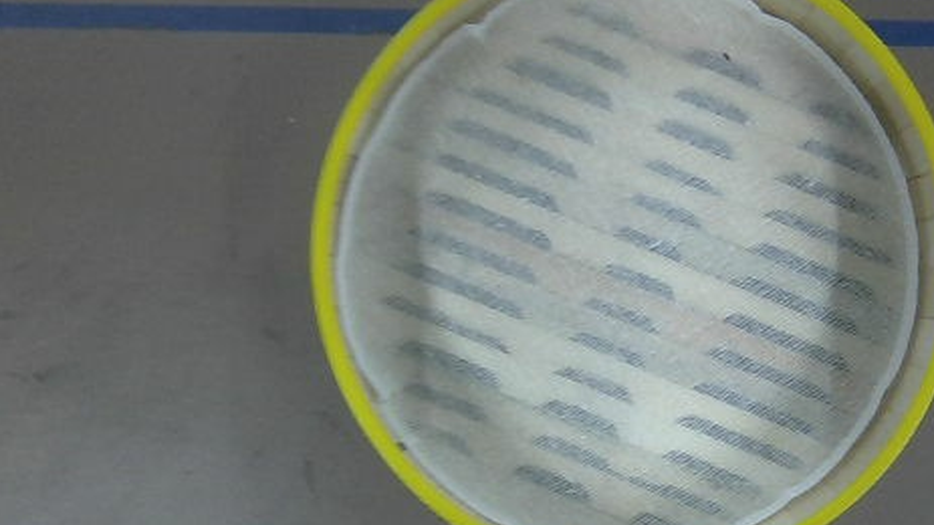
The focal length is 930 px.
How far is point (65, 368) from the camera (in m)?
0.377
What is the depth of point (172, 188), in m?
0.371
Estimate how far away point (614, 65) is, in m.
0.342
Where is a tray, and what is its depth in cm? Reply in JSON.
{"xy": [638, 253], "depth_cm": 34.9}
